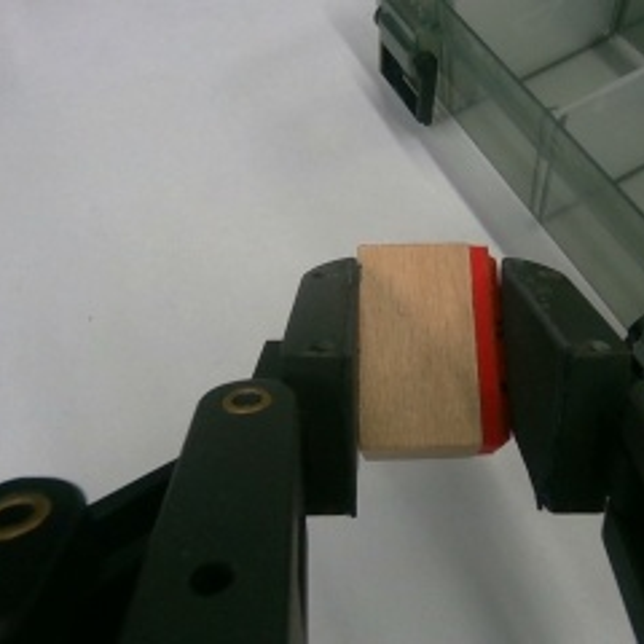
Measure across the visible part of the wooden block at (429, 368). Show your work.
Physical size: about 3.4 cm
Opposite edges: (424, 246), (433, 455)
Size in the image = sqrt((433 - 424)^2 + (455 - 246)^2) = 209 px
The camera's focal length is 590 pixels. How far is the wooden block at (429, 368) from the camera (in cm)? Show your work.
Distance from the camera = focal length * physical size / size in the image = 590 * 3.4 / 209 = 9.6 cm
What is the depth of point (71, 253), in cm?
18.1
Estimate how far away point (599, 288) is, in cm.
14.7
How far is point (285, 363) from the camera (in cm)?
7.5
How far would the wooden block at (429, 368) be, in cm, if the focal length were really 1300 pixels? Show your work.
Distance from the camera = focal length * physical size / size in the image = 1300 * 3.4 / 209 = 21.1 cm
